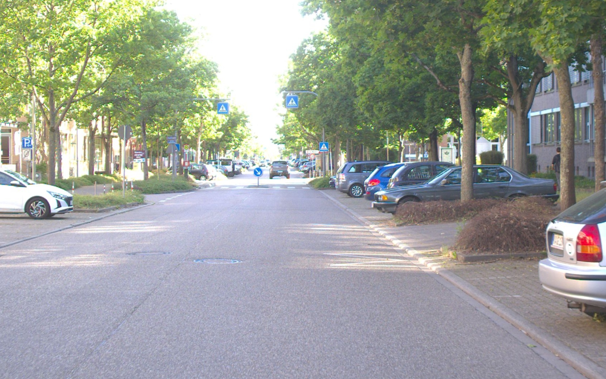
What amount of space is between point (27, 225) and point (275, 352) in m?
21.8

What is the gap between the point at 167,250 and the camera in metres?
21.3

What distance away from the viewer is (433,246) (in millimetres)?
22597

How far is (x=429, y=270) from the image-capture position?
18265 millimetres

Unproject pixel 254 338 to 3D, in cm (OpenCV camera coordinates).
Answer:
(-43, 132, 1097)

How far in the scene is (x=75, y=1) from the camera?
131ft

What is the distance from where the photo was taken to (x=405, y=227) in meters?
28.9

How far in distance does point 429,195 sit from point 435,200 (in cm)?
20

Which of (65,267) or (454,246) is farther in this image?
(454,246)

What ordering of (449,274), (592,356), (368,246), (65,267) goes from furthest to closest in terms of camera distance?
(368,246) → (65,267) → (449,274) → (592,356)

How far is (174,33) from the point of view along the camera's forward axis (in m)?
41.1

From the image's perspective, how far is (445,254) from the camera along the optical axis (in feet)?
68.5

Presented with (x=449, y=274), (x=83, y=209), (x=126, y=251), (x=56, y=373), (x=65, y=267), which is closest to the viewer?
(x=56, y=373)

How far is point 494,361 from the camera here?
996 cm

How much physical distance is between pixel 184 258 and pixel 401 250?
4654 mm

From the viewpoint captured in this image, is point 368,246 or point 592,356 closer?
point 592,356

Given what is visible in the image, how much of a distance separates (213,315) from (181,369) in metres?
3.24

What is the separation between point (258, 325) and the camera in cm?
1199

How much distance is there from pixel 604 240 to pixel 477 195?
19.7 meters

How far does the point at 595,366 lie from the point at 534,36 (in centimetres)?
774

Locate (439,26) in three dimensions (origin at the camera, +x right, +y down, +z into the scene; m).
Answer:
(2.39, -2.83, 21.49)

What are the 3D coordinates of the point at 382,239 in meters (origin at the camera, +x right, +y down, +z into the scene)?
(1.65, 1.03, 25.73)

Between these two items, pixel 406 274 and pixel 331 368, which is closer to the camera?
pixel 331 368
